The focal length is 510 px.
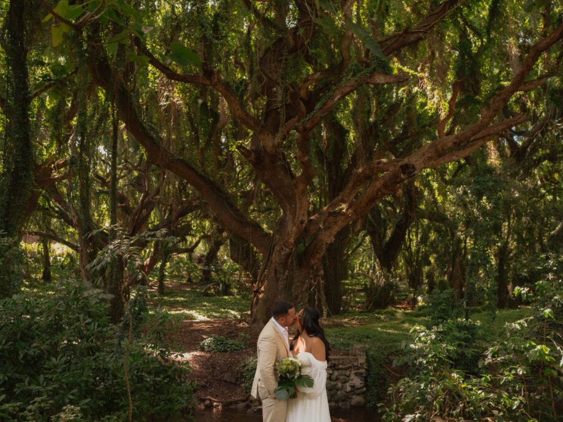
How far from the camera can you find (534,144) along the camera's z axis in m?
14.7

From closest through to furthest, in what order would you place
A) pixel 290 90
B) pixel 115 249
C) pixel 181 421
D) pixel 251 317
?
pixel 115 249, pixel 181 421, pixel 290 90, pixel 251 317

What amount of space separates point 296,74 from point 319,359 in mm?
7798

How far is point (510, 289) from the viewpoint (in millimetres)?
16771

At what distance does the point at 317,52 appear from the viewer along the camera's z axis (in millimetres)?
11490

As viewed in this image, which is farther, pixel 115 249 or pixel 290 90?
pixel 290 90

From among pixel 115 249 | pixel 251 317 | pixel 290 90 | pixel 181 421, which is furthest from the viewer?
pixel 251 317

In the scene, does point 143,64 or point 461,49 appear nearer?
point 143,64

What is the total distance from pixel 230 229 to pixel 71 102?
4858 millimetres

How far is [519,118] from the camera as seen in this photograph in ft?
29.8

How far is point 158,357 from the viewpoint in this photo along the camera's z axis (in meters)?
6.25

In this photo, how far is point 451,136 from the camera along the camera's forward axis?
9.51 m

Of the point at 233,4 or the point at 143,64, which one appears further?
the point at 233,4

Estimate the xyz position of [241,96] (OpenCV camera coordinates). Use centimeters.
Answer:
(-91, -260, 1150)

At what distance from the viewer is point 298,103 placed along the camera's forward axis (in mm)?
10268

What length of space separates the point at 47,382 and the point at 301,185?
22.6ft

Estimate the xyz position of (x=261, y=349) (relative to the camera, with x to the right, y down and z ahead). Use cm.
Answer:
(-19, 133, 486)

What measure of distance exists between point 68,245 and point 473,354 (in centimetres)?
1463

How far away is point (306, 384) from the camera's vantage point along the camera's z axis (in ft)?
15.6

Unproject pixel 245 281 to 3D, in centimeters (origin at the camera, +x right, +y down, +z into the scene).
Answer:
(-113, 221, 1593)

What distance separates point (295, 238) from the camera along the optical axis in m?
11.1

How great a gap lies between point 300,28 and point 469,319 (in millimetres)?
6636

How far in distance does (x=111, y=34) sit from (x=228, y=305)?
36.1 feet
